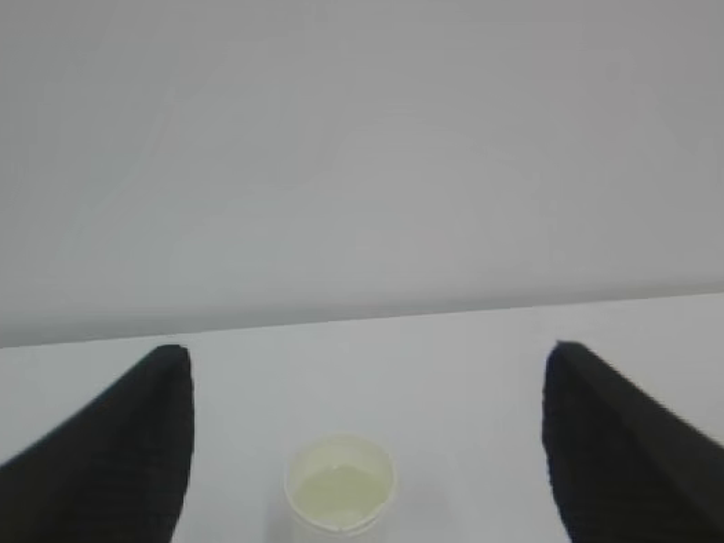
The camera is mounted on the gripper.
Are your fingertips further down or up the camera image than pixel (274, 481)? up
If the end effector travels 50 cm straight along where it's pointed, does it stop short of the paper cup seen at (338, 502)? no
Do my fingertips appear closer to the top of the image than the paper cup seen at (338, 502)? yes
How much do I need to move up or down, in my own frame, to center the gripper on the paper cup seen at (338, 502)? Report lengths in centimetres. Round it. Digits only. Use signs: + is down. 23
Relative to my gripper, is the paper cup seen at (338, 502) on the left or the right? left
